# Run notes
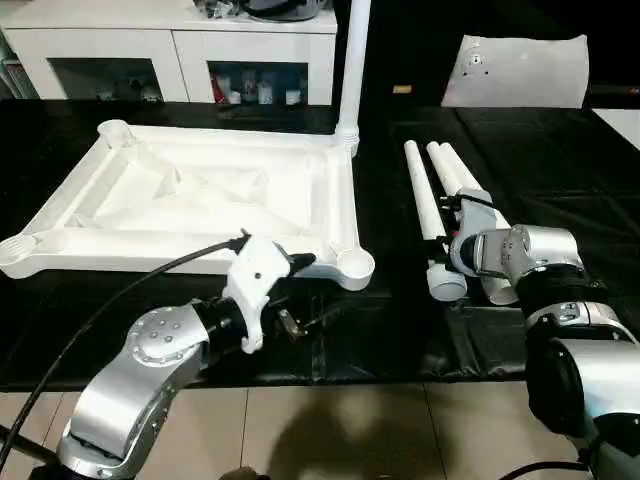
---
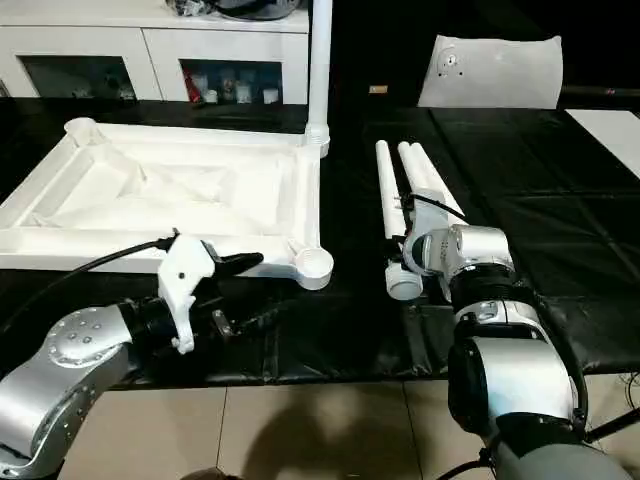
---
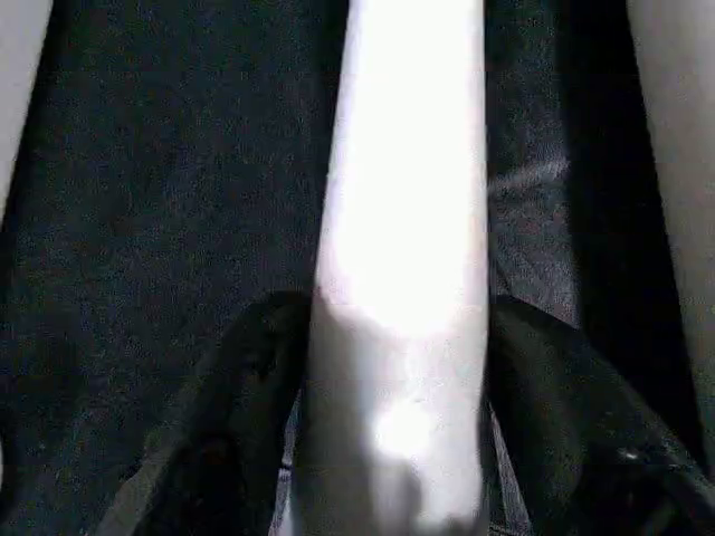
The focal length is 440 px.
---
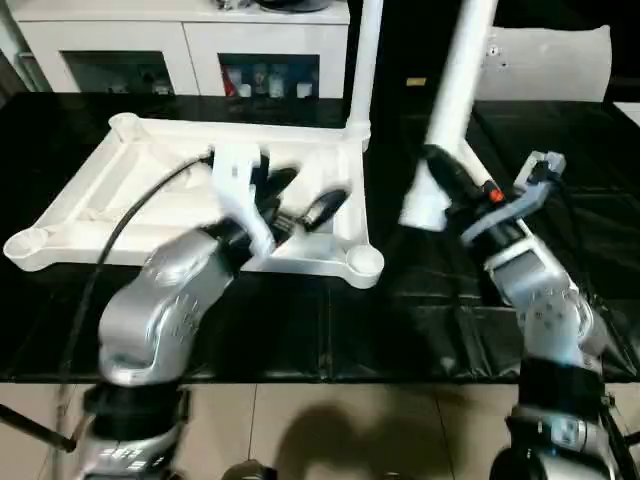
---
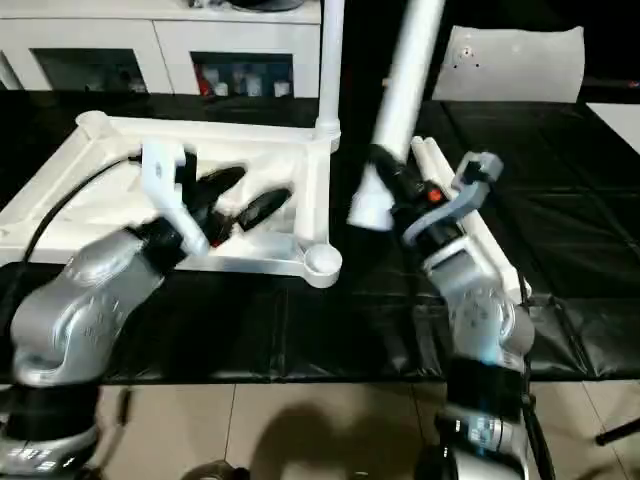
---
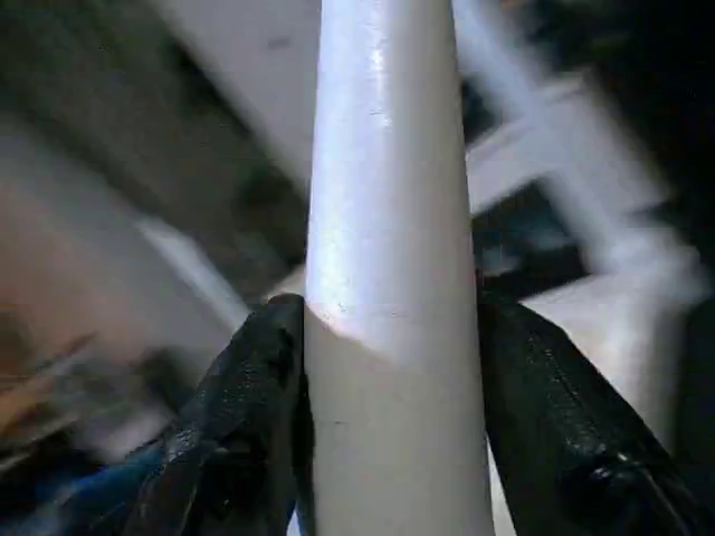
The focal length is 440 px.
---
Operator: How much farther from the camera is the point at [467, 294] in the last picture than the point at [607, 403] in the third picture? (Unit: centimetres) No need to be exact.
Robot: 3
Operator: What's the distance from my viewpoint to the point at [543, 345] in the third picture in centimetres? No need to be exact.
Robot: 8
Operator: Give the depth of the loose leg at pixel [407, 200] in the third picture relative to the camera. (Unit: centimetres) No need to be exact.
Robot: 9
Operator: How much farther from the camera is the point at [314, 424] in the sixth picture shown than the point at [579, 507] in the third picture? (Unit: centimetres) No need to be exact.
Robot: 2
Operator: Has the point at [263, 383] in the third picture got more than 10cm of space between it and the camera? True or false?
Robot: False.
